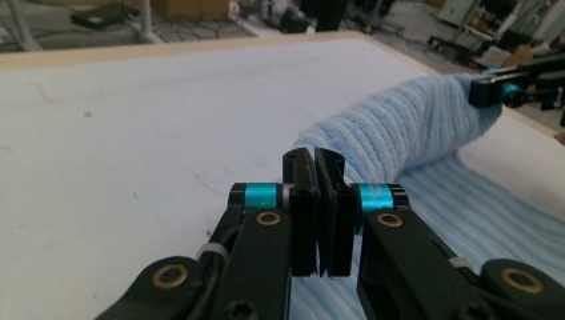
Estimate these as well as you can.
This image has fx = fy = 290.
real distance the surface at 177,124 to the surface at 360,76 - 0.298 m
the surface at 59,22 range from camera - 1.718 m
foreground pick, the surface at 177,124 vs the surface at 205,34 - the surface at 177,124
camera range to the surface at 396,207 - 0.080 m
the surface at 476,179 vs the surface at 232,172 farther - the surface at 476,179
distance from camera to the surface at 360,76 - 0.441 m
